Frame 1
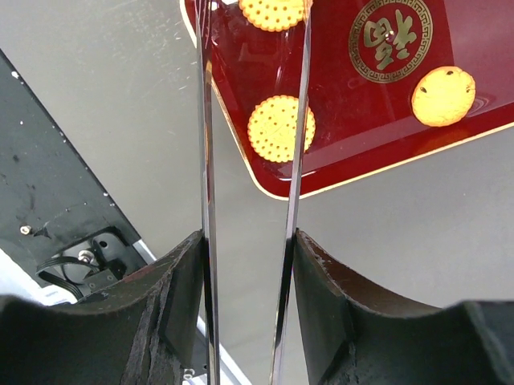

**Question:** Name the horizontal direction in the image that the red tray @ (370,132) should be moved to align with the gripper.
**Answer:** left

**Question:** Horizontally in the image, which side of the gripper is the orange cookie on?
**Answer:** right

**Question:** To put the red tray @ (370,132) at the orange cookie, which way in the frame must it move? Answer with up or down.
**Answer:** up

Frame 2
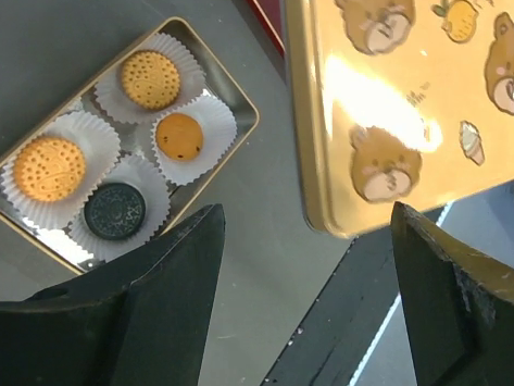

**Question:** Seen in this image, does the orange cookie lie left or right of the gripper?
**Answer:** left

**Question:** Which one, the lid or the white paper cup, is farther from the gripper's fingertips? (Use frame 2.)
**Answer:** white paper cup

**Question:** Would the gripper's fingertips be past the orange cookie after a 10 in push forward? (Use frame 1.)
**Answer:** yes

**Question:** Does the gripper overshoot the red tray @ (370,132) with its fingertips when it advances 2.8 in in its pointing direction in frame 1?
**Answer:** no

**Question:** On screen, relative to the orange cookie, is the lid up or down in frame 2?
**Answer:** up

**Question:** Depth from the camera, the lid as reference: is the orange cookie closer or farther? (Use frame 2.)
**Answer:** farther

